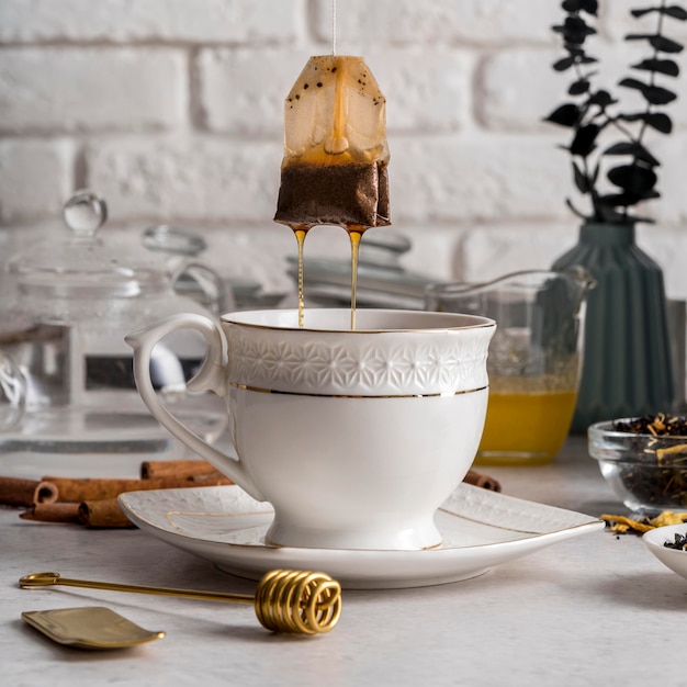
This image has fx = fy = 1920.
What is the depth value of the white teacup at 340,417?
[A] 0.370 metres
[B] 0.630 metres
[B]
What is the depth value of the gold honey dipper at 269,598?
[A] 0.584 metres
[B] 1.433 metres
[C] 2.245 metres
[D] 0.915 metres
[A]
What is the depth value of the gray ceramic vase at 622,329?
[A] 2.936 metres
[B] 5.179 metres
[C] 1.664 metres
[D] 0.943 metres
[D]
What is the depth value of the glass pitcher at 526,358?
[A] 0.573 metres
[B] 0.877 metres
[B]
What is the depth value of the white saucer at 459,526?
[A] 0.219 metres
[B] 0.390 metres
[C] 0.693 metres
[C]
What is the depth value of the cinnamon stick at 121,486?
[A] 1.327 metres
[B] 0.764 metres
[B]
